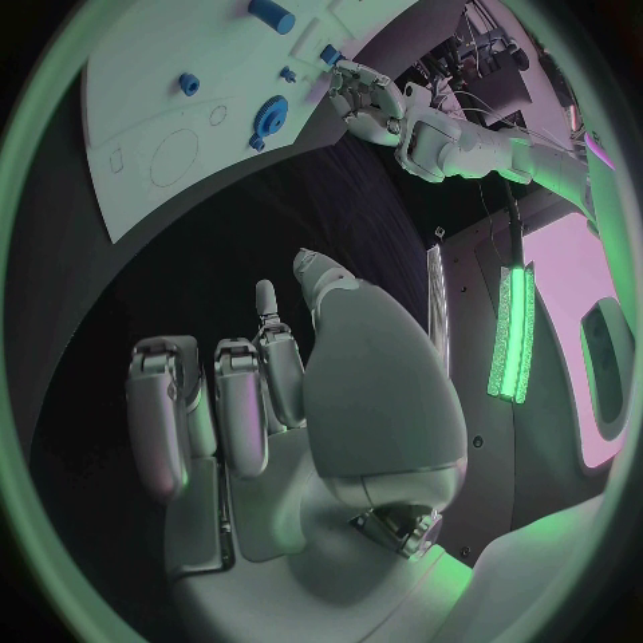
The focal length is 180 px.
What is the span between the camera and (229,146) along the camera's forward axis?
217 millimetres

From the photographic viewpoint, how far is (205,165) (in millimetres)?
202

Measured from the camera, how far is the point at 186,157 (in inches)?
6.54
